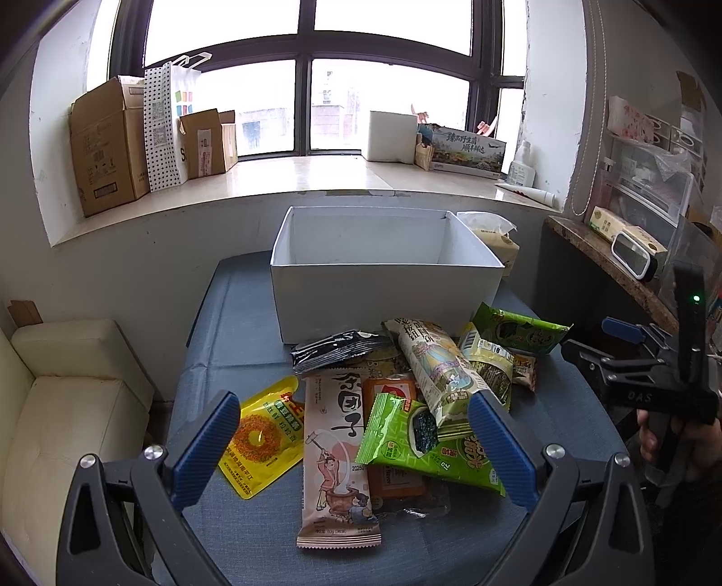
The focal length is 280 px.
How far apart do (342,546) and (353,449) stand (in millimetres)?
91

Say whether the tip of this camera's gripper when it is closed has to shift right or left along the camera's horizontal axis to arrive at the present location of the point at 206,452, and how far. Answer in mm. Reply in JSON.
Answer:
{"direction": "left", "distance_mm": 51}

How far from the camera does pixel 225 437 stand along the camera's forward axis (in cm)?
9.2

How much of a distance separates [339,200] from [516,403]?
18.46 inches

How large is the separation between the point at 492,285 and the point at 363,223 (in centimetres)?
24.9

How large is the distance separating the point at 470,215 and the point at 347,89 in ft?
2.54

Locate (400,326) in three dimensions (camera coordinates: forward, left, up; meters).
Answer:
(0.320, -0.052, -0.017)

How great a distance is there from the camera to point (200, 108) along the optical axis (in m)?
0.68

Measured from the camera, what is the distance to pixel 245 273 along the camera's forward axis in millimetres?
494

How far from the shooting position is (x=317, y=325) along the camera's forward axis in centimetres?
35.0

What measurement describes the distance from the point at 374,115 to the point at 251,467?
0.92 metres

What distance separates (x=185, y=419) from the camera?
0.841 feet

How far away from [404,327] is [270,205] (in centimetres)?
36.9

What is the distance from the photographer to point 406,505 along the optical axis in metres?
0.20

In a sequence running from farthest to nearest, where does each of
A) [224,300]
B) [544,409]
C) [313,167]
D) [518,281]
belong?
[518,281], [313,167], [224,300], [544,409]

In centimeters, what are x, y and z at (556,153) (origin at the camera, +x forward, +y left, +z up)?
(57.5, -61.0, 48.5)

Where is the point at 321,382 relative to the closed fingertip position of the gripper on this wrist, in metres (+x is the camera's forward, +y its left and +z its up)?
(0.137, 0.034, -0.035)

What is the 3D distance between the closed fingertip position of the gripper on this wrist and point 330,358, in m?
0.13

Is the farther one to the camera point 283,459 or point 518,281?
point 518,281

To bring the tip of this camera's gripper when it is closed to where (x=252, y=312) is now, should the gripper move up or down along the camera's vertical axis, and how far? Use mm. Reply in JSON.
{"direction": "up", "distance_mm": 34}

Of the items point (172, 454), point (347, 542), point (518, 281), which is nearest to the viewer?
point (172, 454)

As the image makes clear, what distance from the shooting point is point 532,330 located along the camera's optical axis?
32.0 centimetres

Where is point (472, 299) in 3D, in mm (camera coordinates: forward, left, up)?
(345, -153, 18)

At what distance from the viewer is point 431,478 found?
0.21 m

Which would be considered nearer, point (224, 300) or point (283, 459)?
point (283, 459)

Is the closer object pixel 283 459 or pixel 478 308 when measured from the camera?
pixel 283 459

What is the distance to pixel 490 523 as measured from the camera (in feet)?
0.61
